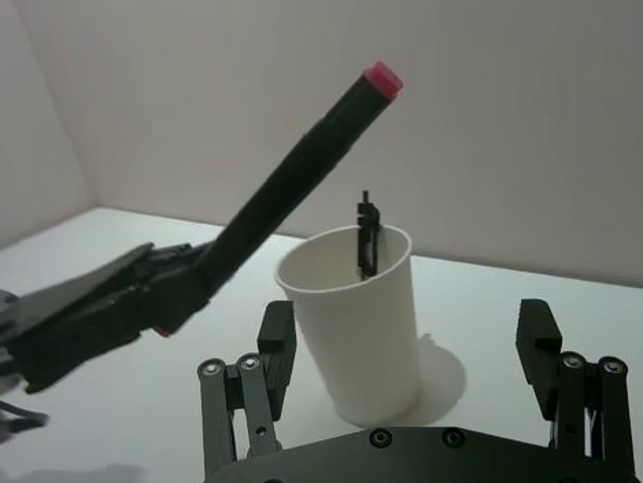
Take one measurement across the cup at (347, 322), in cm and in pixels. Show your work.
Real size ~ 13.0 cm
Edge pixels: (342, 228), (353, 423)
Size in the image = sqrt((353 - 342)**2 + (423 - 228)**2) = 195 px
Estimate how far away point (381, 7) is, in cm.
47.6
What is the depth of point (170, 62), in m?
0.690
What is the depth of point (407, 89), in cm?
49.7
